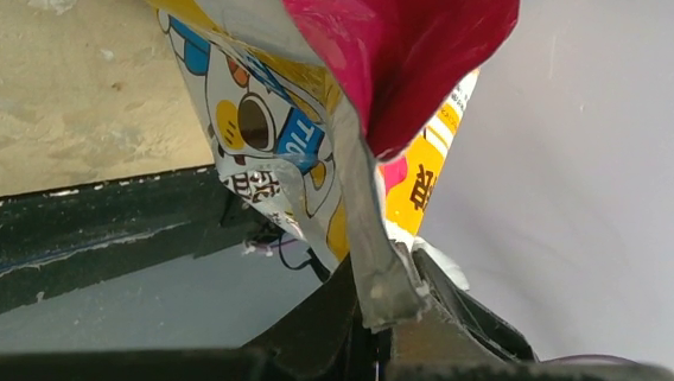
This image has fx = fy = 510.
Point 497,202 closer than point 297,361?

no

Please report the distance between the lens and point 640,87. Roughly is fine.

60 cm

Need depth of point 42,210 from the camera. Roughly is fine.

38 cm

